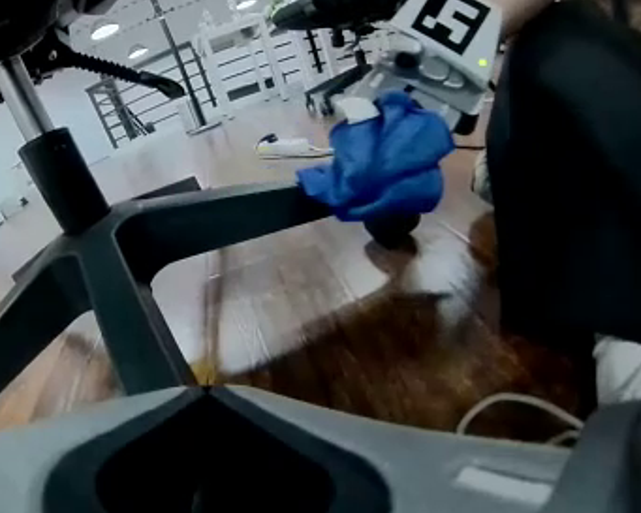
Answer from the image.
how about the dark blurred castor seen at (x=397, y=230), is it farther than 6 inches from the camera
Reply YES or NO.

YES

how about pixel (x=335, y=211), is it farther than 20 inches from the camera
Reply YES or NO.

NO

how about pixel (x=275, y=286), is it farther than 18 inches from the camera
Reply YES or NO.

NO

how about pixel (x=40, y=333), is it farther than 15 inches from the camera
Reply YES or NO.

NO

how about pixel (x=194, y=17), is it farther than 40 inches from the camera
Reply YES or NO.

YES

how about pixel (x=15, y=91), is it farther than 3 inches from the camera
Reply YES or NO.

YES

